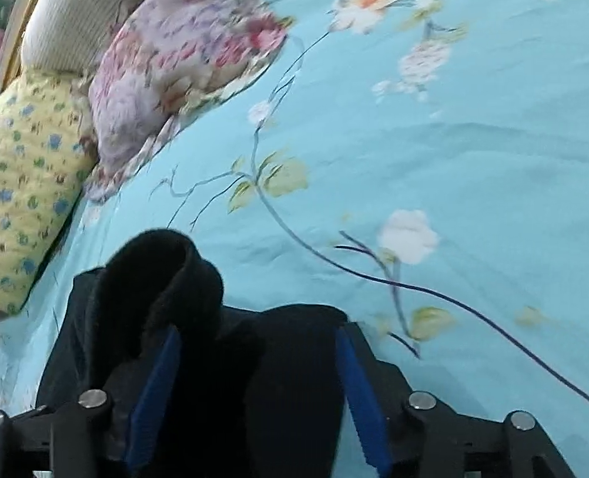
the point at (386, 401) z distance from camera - 8 centimeters.
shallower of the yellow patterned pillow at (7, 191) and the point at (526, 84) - The point at (526, 84).
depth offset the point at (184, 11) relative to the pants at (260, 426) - 28 centimeters.
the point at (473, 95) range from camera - 17 centimeters.
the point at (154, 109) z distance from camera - 49 centimeters.
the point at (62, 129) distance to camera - 61 centimeters.
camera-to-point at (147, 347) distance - 10 centimeters.
